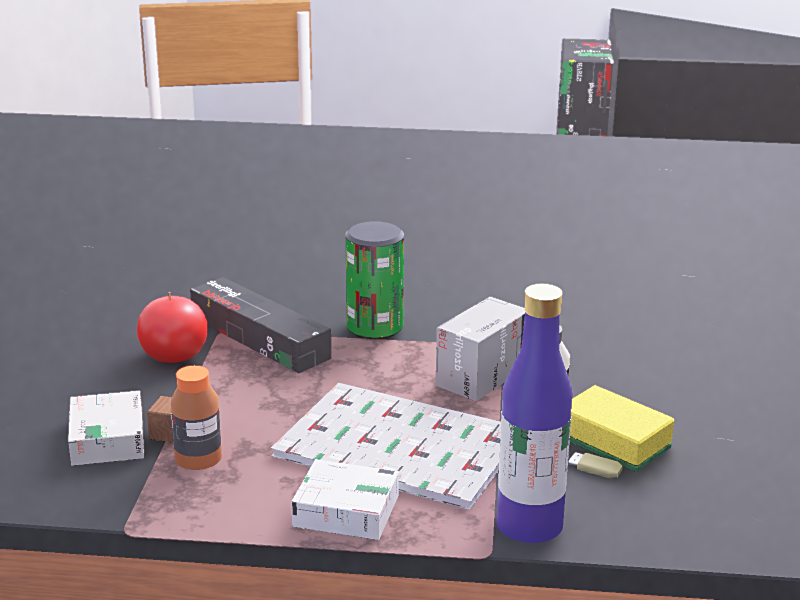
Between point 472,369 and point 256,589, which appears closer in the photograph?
point 472,369

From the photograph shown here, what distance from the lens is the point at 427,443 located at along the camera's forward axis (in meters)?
1.289

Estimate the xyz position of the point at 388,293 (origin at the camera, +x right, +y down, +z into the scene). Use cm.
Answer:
(-1.3, -0.7, 148.2)

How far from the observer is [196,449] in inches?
49.30

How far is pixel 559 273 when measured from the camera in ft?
5.500

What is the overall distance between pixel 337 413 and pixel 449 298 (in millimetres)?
318

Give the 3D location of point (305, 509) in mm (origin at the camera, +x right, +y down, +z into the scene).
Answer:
(-84, 186, 1168)

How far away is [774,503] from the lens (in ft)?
4.002

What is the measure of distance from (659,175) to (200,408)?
3.292 feet

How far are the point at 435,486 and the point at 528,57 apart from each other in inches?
117.74

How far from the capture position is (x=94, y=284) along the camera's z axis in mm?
1638

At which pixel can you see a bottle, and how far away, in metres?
(535, 426), 1.111 metres

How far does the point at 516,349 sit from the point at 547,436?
30.9cm

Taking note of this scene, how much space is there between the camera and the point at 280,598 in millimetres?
2509

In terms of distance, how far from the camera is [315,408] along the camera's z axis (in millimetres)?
1348

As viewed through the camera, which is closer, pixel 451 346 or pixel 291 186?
pixel 451 346

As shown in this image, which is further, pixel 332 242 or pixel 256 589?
pixel 256 589

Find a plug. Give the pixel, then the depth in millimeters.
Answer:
[596, 465], 1261 millimeters

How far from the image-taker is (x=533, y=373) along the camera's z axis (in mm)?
1101
